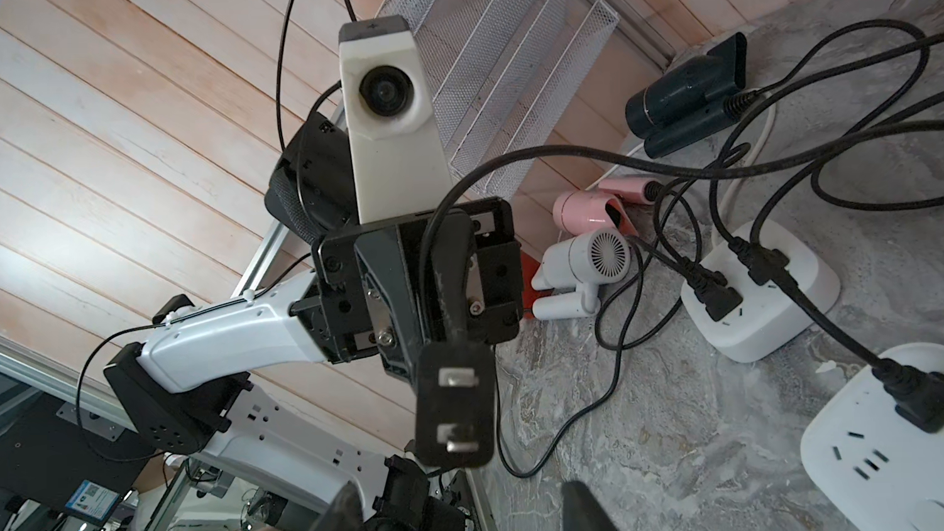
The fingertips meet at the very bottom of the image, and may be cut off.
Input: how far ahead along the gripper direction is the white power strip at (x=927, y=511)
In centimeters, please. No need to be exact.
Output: About 7 centimeters.
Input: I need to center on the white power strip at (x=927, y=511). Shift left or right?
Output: Right.
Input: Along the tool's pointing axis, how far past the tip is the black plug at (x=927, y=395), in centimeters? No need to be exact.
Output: About 10 centimeters.
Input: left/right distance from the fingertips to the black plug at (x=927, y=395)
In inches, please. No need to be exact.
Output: 9 inches right.
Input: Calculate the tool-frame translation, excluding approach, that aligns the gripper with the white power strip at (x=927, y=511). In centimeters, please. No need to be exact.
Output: 21 centimeters right, 10 centimeters down.
